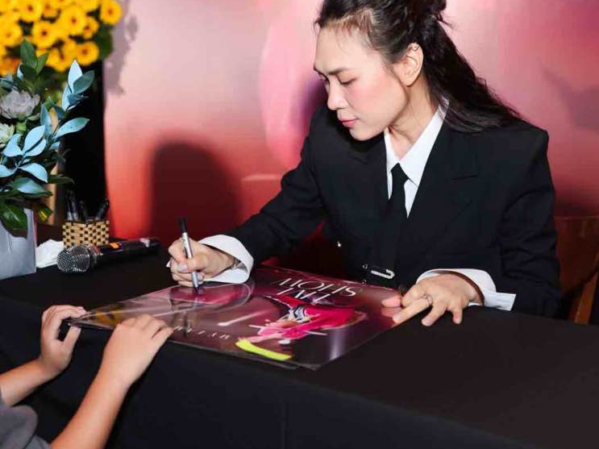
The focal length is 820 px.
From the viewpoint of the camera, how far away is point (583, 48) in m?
2.59

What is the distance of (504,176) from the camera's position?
1.77m

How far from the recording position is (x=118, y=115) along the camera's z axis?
3777 millimetres

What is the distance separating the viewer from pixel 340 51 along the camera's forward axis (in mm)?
1740

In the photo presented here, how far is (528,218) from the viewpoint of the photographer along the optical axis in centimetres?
178

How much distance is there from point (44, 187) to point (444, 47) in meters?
0.92

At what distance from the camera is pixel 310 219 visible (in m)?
2.02

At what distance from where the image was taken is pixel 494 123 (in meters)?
1.82

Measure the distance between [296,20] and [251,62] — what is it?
0.27 m

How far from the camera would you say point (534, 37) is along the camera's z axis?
267 cm

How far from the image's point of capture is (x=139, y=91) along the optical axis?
3715mm

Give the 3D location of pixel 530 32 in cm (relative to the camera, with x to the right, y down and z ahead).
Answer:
(75, -62, 268)

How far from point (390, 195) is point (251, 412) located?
0.89 m

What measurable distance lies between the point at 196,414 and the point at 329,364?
0.70 ft

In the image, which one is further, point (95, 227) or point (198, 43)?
point (198, 43)

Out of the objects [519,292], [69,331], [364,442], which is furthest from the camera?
[519,292]

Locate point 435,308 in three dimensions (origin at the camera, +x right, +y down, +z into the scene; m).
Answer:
(0.21, 0.13, 1.31)

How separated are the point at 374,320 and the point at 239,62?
2.30m

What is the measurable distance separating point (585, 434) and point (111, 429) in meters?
0.67

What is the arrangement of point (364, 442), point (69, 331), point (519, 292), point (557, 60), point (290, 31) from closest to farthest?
point (364, 442) → point (69, 331) → point (519, 292) → point (557, 60) → point (290, 31)

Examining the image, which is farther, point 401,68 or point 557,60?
point 557,60

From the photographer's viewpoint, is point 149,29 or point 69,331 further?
point 149,29

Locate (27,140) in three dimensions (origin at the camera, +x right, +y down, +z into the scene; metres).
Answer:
(-0.52, -0.16, 1.54)
